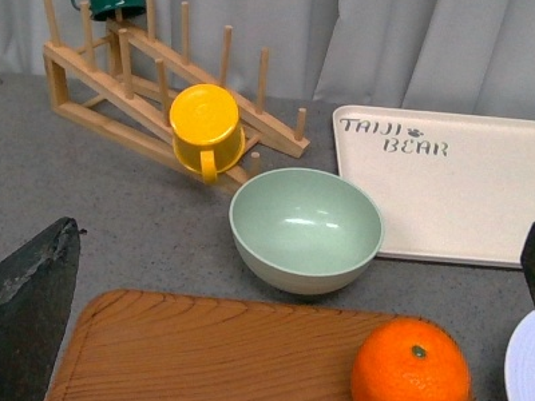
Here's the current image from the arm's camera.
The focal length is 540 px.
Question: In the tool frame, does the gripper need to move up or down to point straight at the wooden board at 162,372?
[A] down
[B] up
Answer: [A]

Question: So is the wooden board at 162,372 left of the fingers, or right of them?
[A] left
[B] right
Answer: [A]

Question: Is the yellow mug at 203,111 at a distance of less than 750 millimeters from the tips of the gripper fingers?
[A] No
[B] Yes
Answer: [B]

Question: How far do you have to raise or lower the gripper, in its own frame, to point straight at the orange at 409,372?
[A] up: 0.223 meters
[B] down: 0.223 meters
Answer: [B]

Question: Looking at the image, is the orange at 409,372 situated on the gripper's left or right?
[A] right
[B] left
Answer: [A]

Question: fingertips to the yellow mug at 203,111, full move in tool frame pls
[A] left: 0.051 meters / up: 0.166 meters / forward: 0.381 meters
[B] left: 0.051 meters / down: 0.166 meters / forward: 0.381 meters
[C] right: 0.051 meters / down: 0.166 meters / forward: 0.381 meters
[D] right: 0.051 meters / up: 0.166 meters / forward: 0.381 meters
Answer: [B]

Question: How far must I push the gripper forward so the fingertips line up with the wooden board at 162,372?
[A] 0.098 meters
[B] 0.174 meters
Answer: [B]

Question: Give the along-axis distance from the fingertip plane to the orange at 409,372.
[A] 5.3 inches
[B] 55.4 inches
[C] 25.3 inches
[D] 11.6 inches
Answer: [A]

